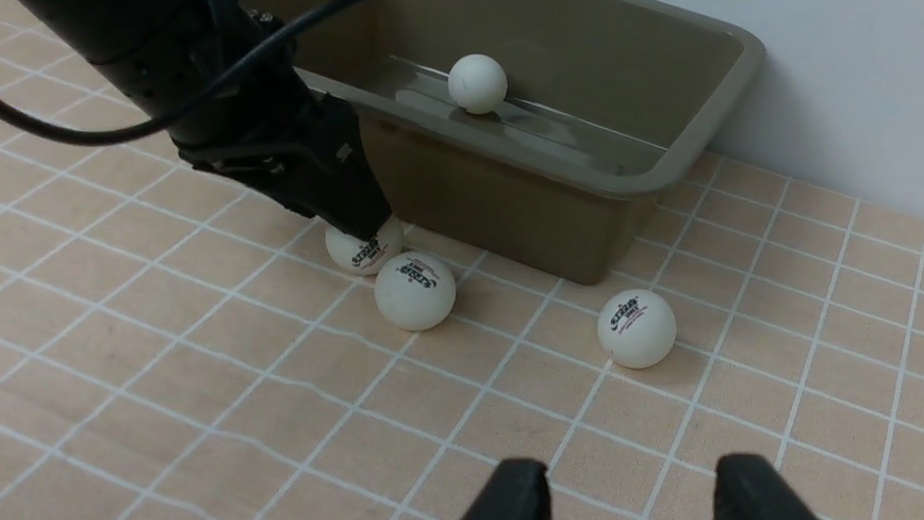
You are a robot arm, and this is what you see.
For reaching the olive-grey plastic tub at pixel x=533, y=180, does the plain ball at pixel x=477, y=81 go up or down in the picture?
down
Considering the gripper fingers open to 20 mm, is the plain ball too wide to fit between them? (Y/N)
Y
